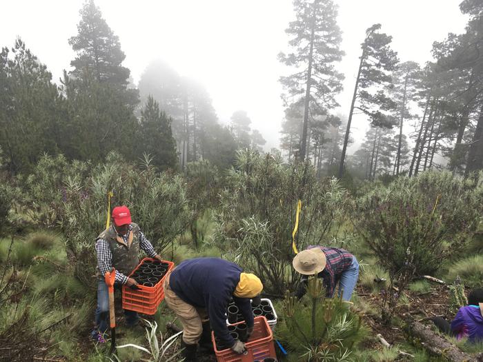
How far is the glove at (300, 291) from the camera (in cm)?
490.0
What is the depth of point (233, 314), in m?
4.02
